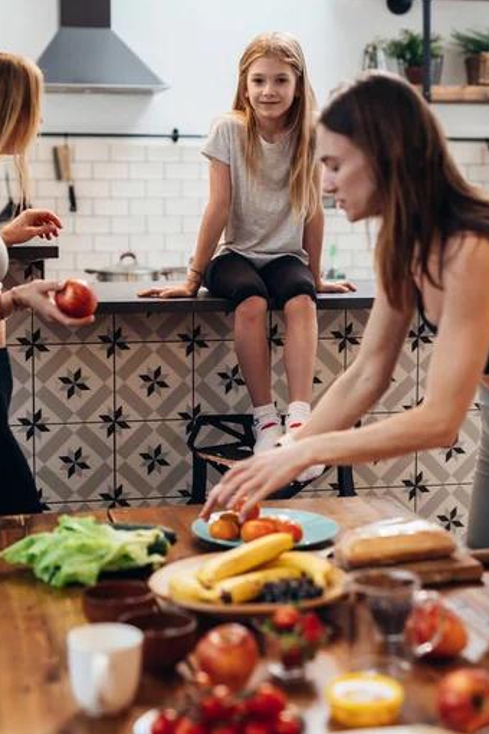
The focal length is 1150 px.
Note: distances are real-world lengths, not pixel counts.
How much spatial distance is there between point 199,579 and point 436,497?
2313 millimetres

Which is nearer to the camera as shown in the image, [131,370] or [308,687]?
[308,687]

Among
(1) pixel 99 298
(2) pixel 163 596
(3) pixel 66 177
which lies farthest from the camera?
(3) pixel 66 177

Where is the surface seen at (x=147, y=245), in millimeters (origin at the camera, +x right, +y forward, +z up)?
(-573, 6770, 717)

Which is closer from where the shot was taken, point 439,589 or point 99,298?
point 439,589

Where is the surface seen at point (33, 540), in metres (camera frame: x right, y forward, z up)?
(-0.37, 2.02, -0.30)

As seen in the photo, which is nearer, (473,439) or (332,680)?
(332,680)

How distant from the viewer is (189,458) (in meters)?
3.82

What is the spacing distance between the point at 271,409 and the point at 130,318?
1.80ft

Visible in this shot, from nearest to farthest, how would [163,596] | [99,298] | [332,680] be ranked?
[332,680]
[163,596]
[99,298]

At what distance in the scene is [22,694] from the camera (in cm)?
150

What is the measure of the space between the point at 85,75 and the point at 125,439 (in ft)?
10.3

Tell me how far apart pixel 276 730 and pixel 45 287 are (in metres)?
1.45

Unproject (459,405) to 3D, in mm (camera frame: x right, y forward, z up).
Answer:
(353, 1883, -63)

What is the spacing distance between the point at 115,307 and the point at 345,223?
3755 mm

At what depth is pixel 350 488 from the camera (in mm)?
3625

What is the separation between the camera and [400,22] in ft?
23.0

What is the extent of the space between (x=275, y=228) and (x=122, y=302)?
68 centimetres

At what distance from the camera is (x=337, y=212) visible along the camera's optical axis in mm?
6934

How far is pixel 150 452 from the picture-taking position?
12.4 ft

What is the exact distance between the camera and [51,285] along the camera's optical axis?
2540 mm

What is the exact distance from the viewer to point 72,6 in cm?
642

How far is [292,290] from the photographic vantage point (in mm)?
3589
